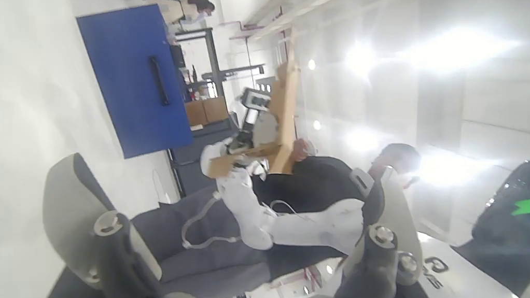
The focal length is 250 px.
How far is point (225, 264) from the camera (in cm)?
85.5
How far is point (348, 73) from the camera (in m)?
6.514
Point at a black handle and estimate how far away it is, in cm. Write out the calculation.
Pixel: (151, 60)
Endpoints: (152, 56), (166, 105)
Span in the image = √((166 - 152)² + (105 - 56)²) = 51 px
Physical span ≈ 13.6 cm
Distance from the camera = focal length · physical span / span in the image = 250 · 13.6 / 51 = 66.7 cm
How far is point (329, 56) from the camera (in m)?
6.887
